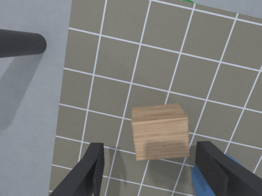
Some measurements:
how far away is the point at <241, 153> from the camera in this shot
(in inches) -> 8.4 in.
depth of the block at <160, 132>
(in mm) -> 162 mm.
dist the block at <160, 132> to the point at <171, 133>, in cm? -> 1.0 cm.
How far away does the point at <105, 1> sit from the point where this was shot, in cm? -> 17.1 cm.
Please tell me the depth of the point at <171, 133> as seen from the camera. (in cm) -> 16.2 cm.
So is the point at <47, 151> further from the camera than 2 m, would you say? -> Nope.
